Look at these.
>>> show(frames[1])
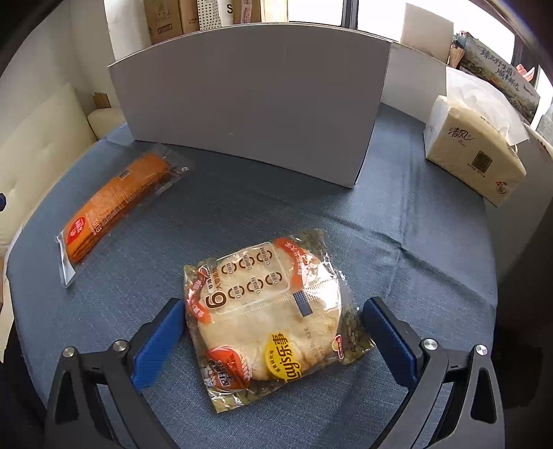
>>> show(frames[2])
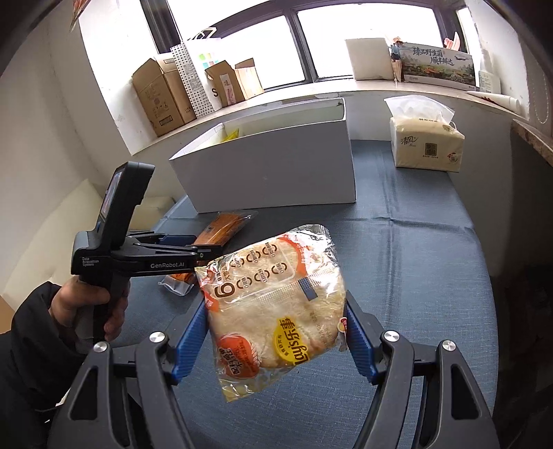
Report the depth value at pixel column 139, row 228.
About 104.4 centimeters.
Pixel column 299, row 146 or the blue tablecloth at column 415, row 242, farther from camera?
The more distant is pixel column 299, row 146.
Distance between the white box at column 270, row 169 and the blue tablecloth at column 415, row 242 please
approx 20.8 centimeters
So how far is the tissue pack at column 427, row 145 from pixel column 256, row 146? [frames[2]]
They're about 28.2 centimeters apart.
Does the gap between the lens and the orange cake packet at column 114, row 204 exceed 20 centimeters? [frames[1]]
no
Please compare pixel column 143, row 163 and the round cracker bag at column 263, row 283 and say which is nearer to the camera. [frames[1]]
The round cracker bag at column 263, row 283 is closer.
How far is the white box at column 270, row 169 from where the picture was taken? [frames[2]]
28.1 centimeters, roughly.
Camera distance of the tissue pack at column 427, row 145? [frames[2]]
Its depth is about 25.9 centimeters.
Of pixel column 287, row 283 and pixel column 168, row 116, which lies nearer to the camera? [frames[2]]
Going with pixel column 287, row 283.
